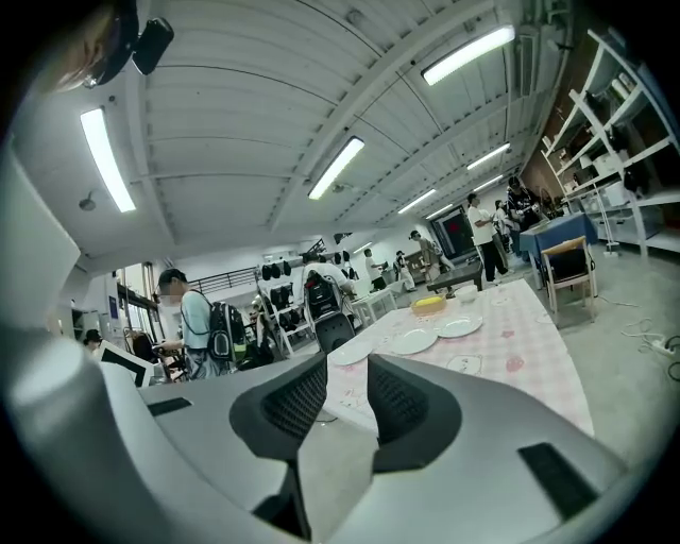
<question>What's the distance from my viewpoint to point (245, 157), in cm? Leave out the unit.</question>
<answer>185</answer>
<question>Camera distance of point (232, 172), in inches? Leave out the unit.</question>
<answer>75</answer>
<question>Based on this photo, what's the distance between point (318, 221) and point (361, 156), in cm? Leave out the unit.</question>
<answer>236</answer>
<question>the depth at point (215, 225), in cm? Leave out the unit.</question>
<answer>290</answer>
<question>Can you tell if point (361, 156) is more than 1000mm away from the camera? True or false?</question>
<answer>true</answer>
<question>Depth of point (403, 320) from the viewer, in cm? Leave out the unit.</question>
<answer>78</answer>
